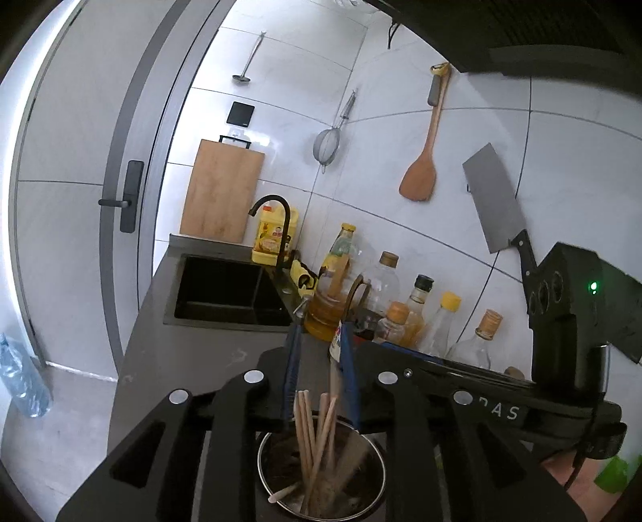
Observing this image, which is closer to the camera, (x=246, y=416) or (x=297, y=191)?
(x=246, y=416)

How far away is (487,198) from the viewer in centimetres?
33.8

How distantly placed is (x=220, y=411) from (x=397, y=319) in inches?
13.72

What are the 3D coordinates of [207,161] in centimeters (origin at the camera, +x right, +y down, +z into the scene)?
(-41.1, -38.4, 76.2)

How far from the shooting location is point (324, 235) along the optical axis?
2.791ft

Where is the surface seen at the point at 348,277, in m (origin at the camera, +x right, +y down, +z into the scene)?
(0.060, 0.020, 0.560)

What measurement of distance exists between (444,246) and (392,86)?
1.783 ft

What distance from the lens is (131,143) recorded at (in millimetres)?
631

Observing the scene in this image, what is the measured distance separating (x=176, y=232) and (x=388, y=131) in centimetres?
82.0

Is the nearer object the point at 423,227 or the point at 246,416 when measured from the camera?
the point at 246,416

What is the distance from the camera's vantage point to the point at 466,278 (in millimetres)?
380

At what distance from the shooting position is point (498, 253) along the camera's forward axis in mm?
328

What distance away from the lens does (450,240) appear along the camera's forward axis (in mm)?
417

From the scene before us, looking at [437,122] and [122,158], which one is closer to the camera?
[437,122]

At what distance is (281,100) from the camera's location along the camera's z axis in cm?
78.6

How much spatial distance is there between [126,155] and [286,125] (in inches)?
25.23

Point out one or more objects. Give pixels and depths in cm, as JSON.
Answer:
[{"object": "cleaver", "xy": [493, 200], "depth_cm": 32.6}, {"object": "wooden spatula", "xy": [421, 172], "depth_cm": 47.8}, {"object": "strainer", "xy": [327, 146], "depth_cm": 80.1}, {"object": "steel utensil cup", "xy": [263, 461], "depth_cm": 13.2}]

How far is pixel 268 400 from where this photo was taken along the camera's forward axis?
7.3cm
